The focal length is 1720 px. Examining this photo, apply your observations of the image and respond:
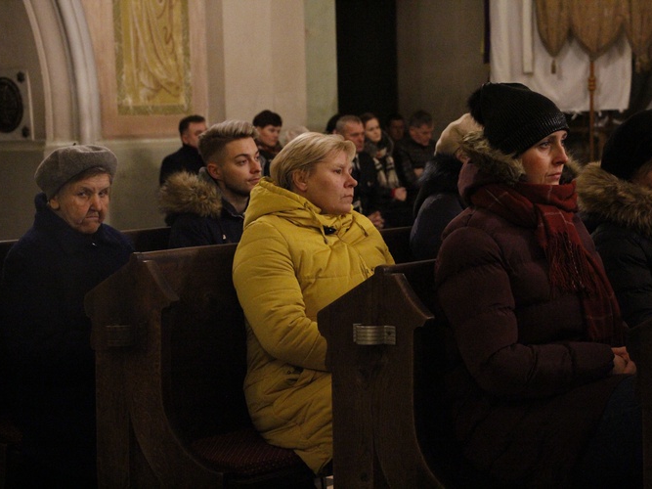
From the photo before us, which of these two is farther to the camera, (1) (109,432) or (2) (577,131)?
(2) (577,131)

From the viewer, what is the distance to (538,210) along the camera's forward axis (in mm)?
4477

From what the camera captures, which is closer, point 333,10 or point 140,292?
point 140,292

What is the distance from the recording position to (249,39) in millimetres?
13345

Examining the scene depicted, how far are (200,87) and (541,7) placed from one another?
3206 millimetres

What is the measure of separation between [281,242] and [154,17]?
7.26 meters

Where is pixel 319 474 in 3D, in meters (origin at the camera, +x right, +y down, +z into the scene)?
(-0.02, 0.69, 5.14)

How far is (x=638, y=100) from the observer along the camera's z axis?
14813 millimetres

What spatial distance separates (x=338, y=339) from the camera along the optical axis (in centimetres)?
467

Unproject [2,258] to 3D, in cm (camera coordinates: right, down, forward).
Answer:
(-120, 5, 639)

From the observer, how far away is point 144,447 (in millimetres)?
5219

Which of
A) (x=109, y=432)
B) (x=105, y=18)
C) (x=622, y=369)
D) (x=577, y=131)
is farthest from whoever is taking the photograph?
(x=577, y=131)

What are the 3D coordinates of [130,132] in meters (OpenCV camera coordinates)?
(-1.36, -0.78, 11.98)

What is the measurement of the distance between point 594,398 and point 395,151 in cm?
1034

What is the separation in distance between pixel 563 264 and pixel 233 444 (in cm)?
140

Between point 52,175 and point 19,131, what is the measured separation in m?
5.74

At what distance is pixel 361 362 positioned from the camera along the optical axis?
4.62m

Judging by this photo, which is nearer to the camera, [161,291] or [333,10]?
[161,291]

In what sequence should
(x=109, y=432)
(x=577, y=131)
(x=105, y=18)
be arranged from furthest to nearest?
(x=577, y=131) > (x=105, y=18) > (x=109, y=432)

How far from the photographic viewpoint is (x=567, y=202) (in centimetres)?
458

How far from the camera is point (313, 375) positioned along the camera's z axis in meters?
5.15

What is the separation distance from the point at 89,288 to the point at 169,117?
271 inches

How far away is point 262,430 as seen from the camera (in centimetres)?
532
